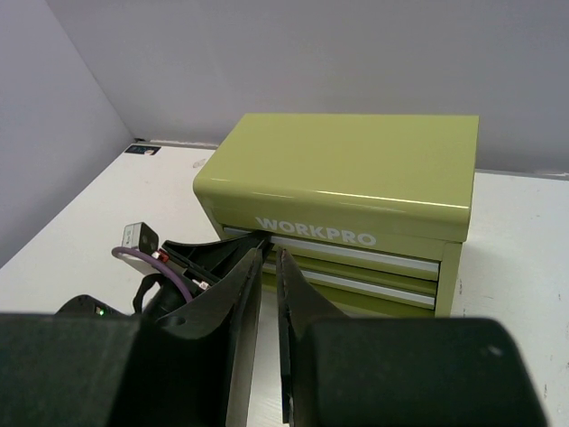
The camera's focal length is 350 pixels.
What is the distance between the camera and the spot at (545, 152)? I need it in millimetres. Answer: 548 mm
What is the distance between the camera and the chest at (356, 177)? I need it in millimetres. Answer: 331 mm
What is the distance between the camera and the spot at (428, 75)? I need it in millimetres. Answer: 536 mm
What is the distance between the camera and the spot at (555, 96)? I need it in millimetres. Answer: 487 mm
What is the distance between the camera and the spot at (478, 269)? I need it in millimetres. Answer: 461 mm
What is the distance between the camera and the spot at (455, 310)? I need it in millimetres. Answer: 430 mm
